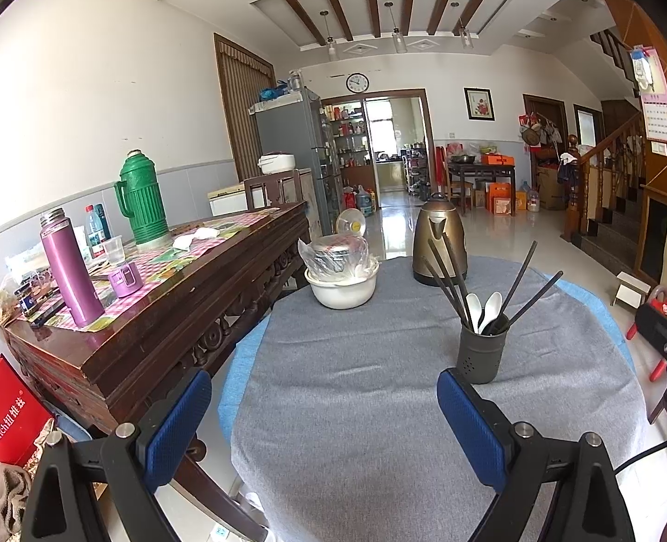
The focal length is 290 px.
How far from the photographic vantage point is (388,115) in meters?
4.28

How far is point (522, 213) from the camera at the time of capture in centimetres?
356.8

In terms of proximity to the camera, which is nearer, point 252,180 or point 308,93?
point 252,180

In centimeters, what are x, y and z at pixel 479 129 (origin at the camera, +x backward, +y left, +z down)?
(-381.0, -239.2, -235.9)

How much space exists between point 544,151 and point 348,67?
3606 mm

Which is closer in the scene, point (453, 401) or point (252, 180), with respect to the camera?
point (453, 401)

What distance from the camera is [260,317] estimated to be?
2.336ft

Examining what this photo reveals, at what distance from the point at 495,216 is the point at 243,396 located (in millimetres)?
4112

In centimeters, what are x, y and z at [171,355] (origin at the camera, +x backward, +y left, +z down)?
(-40.0, 26.7, 13.7)

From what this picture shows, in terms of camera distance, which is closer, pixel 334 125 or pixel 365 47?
pixel 365 47

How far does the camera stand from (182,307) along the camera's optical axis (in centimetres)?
44.3

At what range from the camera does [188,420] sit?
8.2 centimetres

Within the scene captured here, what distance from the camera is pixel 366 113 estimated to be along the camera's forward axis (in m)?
4.20

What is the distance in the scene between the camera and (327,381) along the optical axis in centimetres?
45.6

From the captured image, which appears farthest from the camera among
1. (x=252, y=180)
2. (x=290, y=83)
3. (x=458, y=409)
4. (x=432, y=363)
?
(x=290, y=83)

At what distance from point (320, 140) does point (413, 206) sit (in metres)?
2.12

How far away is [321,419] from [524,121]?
5346mm

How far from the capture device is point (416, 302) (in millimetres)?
662

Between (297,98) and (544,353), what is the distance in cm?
305.7

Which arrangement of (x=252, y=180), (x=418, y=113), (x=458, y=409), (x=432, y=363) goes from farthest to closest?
1. (x=418, y=113)
2. (x=252, y=180)
3. (x=432, y=363)
4. (x=458, y=409)

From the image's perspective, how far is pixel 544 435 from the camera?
0.859ft

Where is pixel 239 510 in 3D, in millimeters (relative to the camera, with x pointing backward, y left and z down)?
(-487, 229, 589)

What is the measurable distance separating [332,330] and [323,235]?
2.48 meters
